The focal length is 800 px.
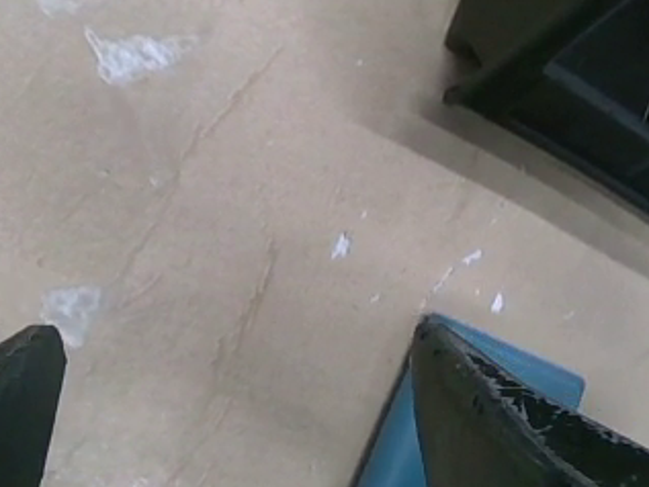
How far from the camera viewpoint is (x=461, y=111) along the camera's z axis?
26.7 cm

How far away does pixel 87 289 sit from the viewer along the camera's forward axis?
0.213 metres

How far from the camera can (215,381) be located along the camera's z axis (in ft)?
0.779

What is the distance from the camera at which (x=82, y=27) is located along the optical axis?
0.656ft

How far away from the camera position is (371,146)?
0.251 meters

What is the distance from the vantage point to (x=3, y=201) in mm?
197

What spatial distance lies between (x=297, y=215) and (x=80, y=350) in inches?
2.94

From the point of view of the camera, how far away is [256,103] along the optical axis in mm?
229

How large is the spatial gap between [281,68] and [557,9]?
0.254 ft

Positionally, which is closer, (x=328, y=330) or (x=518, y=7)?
(x=518, y=7)

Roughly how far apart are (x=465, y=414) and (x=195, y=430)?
5.62 inches

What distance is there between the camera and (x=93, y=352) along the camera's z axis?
0.216 m

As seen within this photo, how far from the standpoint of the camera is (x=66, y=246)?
0.208 metres

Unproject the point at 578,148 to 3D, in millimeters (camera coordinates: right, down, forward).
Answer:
(77, -29, 247)

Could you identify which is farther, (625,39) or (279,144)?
(625,39)

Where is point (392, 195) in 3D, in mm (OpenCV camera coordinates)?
(21, -16, 259)

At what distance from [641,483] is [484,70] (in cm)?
16.1

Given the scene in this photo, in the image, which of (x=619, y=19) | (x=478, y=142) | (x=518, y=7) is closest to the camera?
(x=518, y=7)

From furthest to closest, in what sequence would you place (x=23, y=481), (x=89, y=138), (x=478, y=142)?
(x=478, y=142) > (x=89, y=138) > (x=23, y=481)

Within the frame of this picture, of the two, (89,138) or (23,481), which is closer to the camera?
(23,481)

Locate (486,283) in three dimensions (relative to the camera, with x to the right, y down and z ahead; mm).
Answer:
(57, 14, 286)

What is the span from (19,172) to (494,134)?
0.158 meters

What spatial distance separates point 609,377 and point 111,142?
0.733 feet
